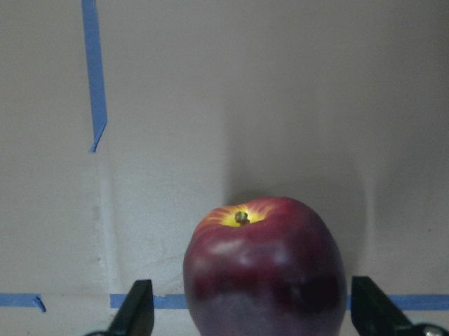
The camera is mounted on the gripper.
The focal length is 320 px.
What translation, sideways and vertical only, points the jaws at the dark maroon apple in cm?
right 0.5cm and up 1.2cm
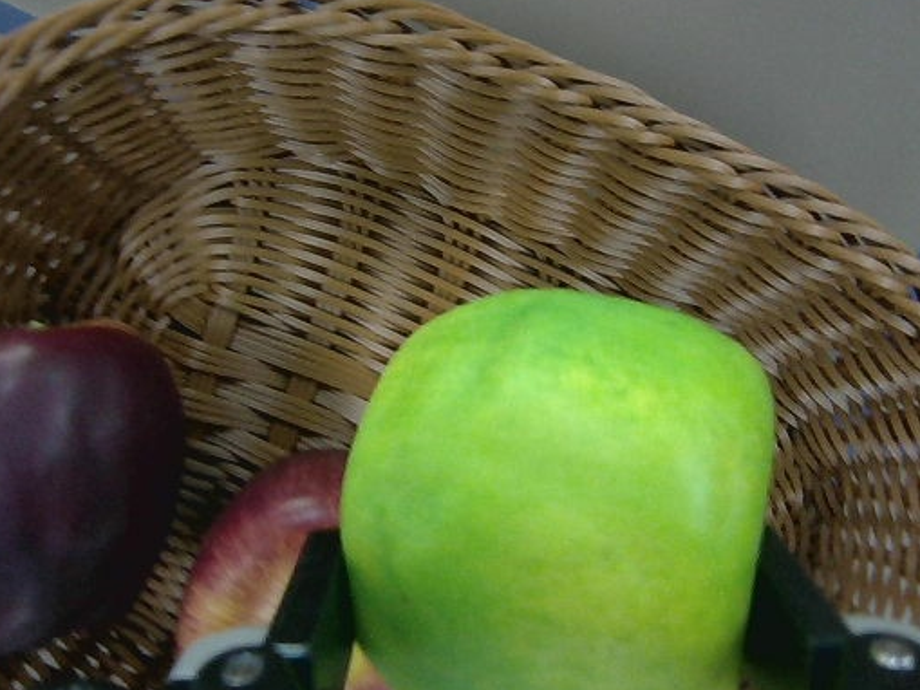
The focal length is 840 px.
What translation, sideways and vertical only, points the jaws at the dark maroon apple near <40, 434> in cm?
left 11.5cm and up 1.4cm
